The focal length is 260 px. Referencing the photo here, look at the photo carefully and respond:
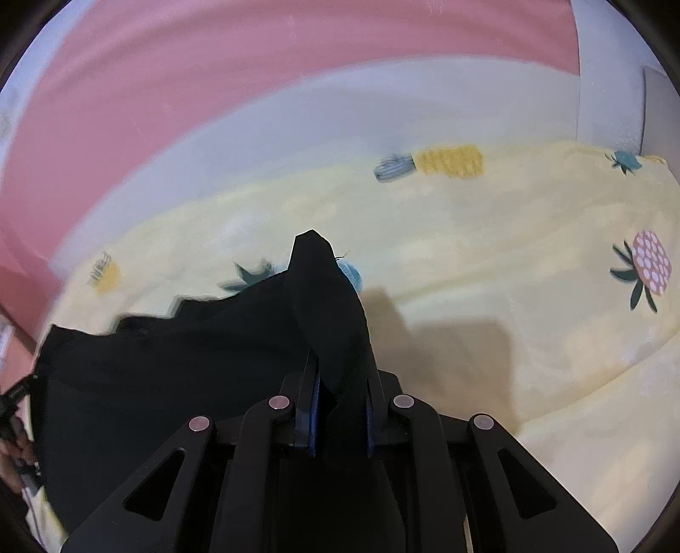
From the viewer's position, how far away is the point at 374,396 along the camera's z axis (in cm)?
7.8

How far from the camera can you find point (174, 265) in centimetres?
37.9

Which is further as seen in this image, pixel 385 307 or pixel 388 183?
pixel 388 183

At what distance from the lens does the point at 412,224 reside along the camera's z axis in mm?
302

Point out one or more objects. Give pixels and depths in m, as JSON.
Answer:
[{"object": "bed sheet", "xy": [488, 264], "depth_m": 0.246}]

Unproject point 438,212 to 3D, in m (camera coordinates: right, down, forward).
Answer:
(0.126, -0.092, 0.304)

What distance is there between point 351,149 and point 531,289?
1.148 ft

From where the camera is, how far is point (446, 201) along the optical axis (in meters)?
0.312

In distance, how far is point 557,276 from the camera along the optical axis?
0.697 ft

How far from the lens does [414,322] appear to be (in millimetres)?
232

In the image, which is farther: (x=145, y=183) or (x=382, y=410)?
(x=145, y=183)

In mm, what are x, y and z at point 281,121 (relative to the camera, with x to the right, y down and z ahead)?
(-94, -271, 361)

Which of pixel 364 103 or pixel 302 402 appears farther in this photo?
pixel 364 103

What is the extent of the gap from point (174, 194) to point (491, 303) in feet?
1.896

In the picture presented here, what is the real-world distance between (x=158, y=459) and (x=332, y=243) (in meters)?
0.290

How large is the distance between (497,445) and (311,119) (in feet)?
1.476

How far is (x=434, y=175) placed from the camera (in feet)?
1.135

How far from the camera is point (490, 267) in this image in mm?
243
